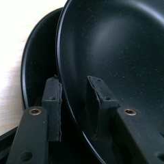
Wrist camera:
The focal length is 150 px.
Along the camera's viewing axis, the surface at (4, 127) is 111mm out.
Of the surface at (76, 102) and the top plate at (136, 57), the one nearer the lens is the surface at (76, 102).
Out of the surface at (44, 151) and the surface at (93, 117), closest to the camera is the surface at (44, 151).
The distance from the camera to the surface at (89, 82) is 96mm.
